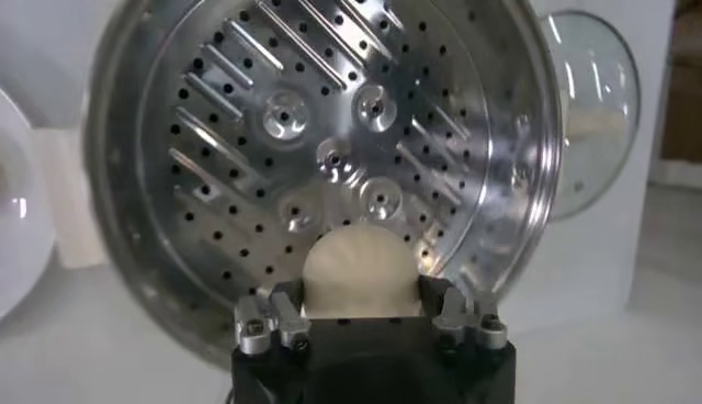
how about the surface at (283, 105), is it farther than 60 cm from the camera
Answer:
no
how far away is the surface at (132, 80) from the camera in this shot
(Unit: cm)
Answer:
21 cm
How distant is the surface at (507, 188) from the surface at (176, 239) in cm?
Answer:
25 cm
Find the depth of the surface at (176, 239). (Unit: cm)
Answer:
26 cm
